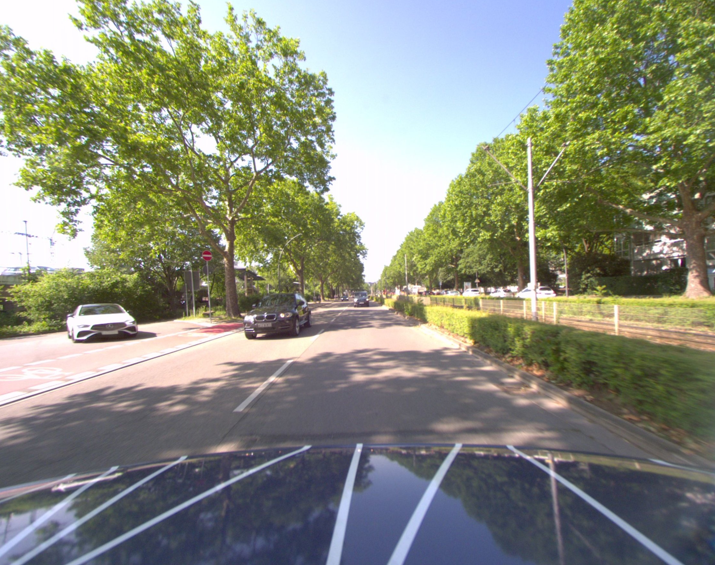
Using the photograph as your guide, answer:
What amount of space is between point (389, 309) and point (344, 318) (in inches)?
363

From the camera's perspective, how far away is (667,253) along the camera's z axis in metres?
31.4

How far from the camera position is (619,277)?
2846 cm

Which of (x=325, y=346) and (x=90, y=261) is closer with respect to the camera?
(x=325, y=346)

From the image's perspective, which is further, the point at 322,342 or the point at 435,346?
the point at 322,342

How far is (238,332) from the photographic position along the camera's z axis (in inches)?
577

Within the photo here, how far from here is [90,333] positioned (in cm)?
1046

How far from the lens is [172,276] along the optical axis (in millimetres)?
29958

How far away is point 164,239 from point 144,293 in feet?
16.1

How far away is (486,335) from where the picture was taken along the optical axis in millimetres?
6597

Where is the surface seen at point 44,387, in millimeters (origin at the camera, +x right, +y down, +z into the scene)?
(-6522, 2187, 6083)

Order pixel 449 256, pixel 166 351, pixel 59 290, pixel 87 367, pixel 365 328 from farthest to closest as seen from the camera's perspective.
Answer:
pixel 449 256, pixel 59 290, pixel 365 328, pixel 166 351, pixel 87 367

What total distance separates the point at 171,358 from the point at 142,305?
20262 mm

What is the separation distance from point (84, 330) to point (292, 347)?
7738mm

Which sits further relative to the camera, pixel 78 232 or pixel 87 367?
pixel 78 232

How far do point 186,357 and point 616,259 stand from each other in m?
40.3

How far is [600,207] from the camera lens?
22.9 metres

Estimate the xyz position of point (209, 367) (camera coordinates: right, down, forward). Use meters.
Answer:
(-3.67, 2.13, 7.24)

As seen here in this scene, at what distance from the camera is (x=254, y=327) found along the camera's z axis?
1048cm

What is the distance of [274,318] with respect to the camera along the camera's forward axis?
10.6 meters

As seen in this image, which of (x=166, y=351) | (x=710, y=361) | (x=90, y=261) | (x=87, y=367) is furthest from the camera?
(x=90, y=261)

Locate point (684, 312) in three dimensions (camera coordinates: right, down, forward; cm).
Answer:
(1015, 94, 890)

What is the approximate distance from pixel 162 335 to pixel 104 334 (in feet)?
8.33
